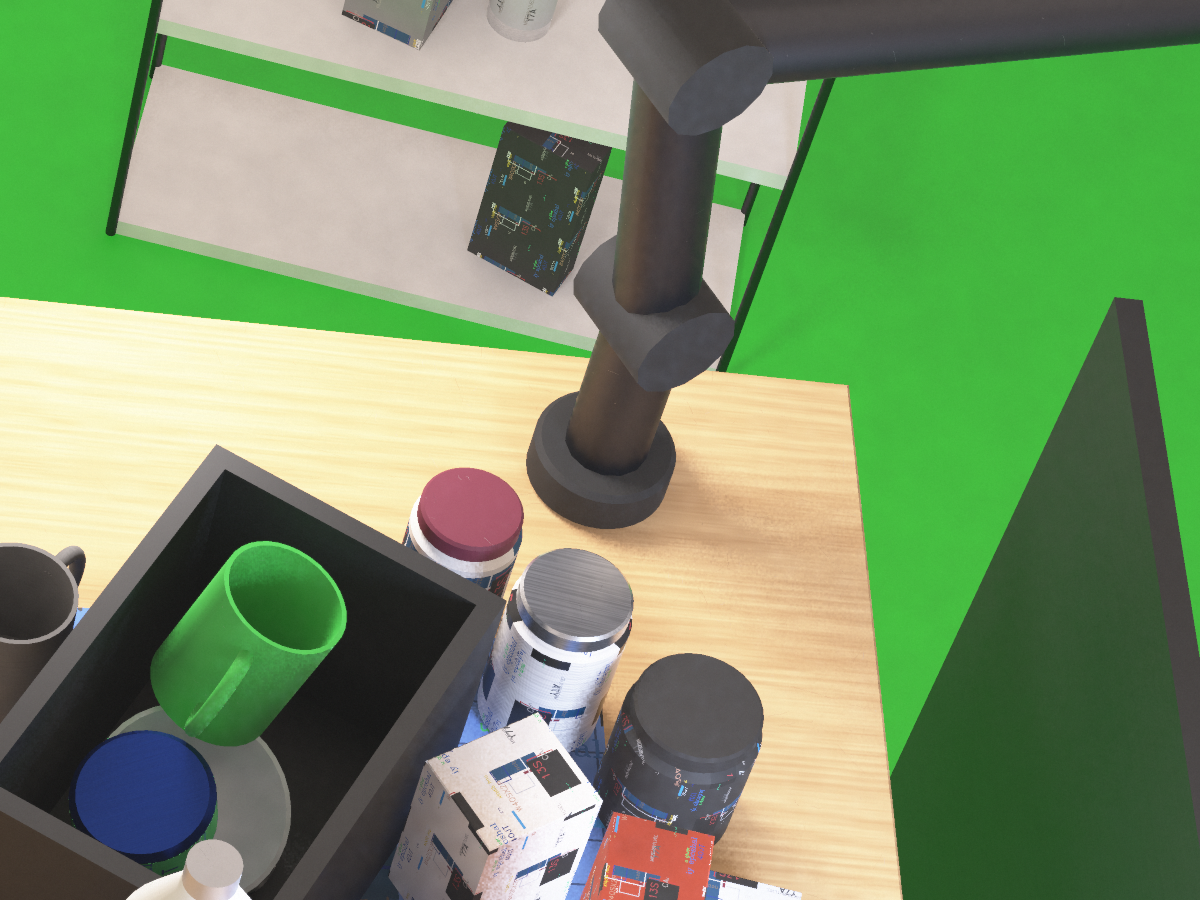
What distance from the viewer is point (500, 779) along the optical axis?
266.1cm

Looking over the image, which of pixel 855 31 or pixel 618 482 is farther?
pixel 618 482

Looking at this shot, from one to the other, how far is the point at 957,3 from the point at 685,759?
0.481 m

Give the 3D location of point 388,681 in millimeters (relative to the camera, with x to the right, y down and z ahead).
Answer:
(-129, 142, 2769)

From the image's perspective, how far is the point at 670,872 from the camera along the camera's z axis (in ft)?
8.099

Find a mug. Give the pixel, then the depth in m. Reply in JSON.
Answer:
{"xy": [34, 612], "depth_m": 2.774}

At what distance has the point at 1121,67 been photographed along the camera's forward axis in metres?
4.499

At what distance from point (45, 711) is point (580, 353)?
1576 mm

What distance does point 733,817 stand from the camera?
9.316 ft

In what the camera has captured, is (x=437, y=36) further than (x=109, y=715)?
Yes

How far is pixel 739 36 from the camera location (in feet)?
8.529

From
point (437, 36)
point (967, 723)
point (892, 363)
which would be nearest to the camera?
point (967, 723)

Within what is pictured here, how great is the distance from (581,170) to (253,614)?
136.0cm

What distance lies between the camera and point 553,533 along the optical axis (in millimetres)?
2951

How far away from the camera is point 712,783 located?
2738 mm

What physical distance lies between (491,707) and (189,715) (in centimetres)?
24.1

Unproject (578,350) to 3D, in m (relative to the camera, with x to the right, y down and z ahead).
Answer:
(-0.020, -0.090, 4.111)

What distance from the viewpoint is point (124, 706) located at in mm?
2773
